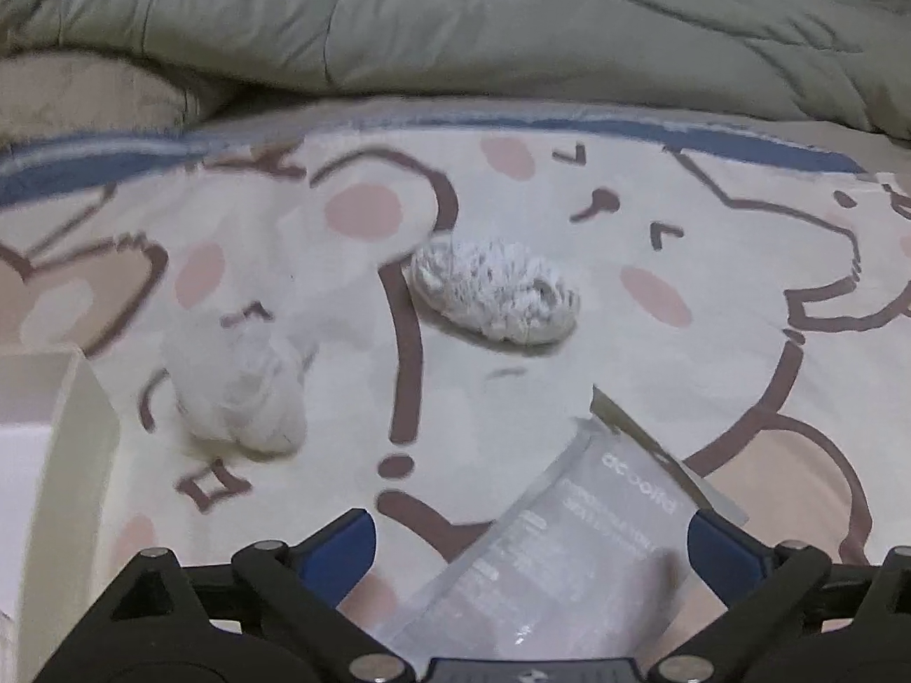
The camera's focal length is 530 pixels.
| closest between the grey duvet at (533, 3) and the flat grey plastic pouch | the flat grey plastic pouch |
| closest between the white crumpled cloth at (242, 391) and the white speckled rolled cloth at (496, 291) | the white crumpled cloth |
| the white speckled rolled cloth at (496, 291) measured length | 0.085 meters |
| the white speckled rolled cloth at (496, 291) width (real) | 0.046 meters |
